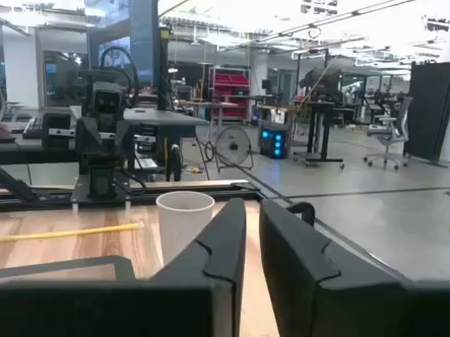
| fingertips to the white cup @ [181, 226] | 34.0 cm |
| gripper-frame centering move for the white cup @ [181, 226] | 6.4 cm to the left, 18.5 cm down |
